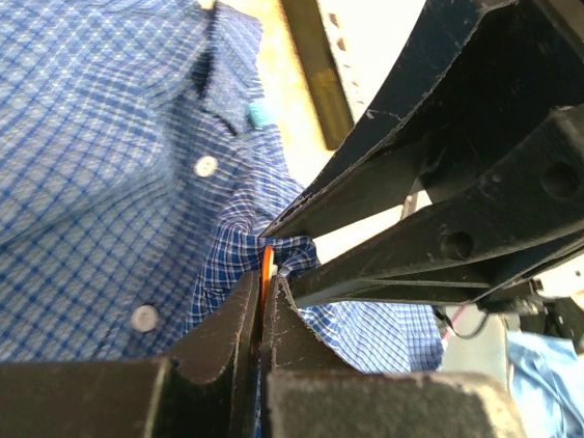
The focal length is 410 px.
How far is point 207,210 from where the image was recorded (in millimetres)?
232

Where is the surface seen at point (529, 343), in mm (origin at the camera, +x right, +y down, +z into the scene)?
(738, 385, 1256)

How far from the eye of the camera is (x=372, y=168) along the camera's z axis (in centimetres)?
14.0

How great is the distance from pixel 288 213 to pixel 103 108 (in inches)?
4.27

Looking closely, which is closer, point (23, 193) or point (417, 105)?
point (417, 105)

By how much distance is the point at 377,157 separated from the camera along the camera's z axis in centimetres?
13.5

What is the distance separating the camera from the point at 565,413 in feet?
3.799

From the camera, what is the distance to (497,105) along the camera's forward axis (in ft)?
0.381

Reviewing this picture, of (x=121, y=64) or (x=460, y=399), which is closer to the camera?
(x=460, y=399)

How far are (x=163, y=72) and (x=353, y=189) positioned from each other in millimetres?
135

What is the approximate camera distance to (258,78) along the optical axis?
13.18 inches

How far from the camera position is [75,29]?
19.3 cm

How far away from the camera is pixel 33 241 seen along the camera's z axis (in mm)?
168

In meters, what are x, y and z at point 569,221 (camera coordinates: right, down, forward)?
(0.057, 0.001, 0.082)

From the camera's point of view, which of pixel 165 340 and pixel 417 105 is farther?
pixel 165 340

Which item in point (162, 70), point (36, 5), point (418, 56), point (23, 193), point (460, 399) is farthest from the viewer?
point (162, 70)

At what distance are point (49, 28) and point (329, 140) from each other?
0.876 ft

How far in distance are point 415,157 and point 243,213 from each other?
90mm

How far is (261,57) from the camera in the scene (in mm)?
343

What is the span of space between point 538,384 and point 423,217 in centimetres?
135.7

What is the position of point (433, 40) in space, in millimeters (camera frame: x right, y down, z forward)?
(38, -49, 110)

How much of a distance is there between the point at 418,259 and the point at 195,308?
0.117 metres

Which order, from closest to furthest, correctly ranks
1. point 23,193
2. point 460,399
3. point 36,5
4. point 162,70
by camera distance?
point 460,399 < point 23,193 < point 36,5 < point 162,70
